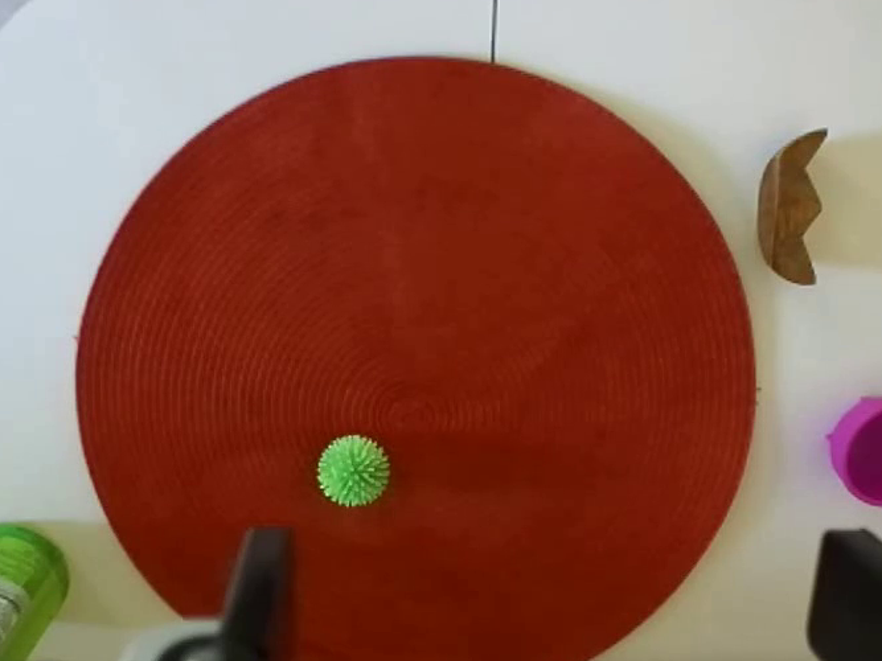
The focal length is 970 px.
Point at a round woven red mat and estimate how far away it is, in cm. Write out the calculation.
Pixel: (414, 267)
Edge pixels: (129, 210), (711, 540)
Size in pixels = √((711 − 129)² + (540 − 210)²) = 669 px
Actual size ≈ 37.2 cm
Distance from the camera = focal length × actual size / size in pixels = 970 × 37.2 / 669 = 53.9 cm
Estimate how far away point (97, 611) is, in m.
0.587
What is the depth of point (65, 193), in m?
0.509
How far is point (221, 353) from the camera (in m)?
0.532
